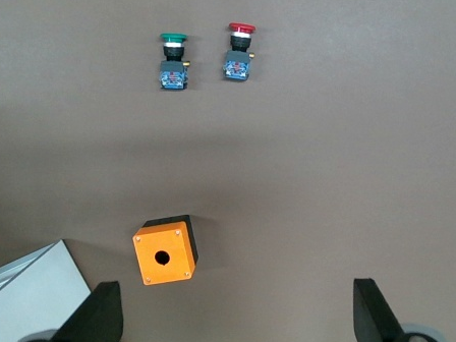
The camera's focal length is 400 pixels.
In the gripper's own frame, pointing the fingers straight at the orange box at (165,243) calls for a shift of 0.13 metres to the left and 0.13 metres down.
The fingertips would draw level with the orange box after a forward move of 0.39 metres.
